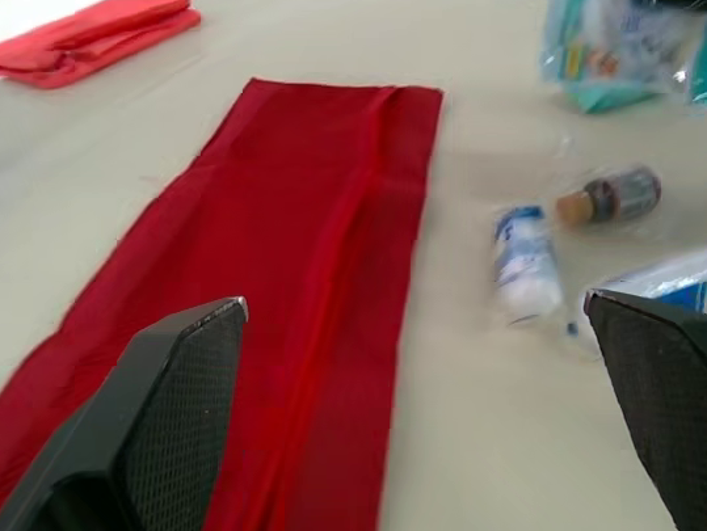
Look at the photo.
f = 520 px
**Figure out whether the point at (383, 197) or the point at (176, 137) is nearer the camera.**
The point at (383, 197) is the nearer one.

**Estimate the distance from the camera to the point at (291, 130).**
Roughly 0.398m from the viewpoint.

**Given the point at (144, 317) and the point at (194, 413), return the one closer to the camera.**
Going with the point at (194, 413).

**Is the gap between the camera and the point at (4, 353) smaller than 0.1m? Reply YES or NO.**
NO

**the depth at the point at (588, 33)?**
The depth is 0.321m.

